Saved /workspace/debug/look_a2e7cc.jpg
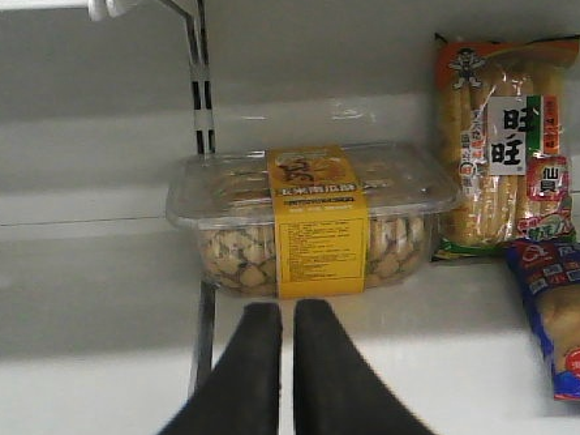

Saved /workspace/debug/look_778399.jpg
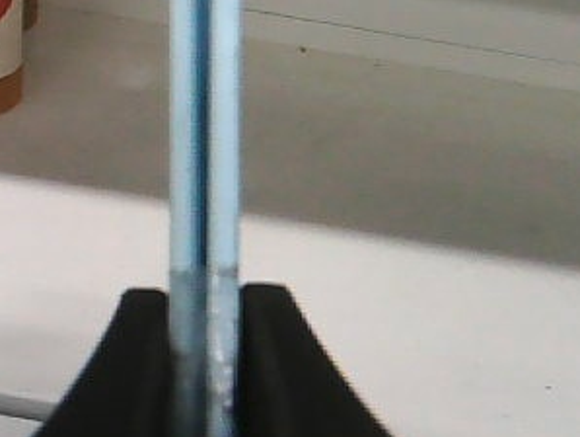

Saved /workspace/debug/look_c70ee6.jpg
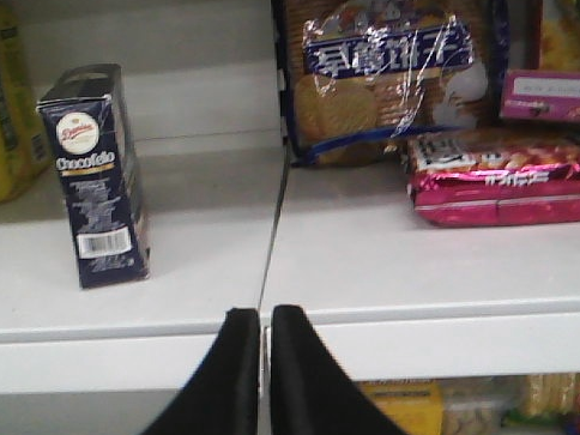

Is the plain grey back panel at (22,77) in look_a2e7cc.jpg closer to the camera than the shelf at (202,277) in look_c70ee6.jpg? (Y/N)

N

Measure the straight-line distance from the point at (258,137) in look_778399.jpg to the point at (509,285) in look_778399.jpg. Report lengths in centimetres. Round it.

16

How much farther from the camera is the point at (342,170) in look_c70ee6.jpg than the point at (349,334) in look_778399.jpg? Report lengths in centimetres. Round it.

13

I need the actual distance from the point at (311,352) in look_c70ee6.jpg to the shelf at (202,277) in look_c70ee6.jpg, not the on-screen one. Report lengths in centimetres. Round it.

29

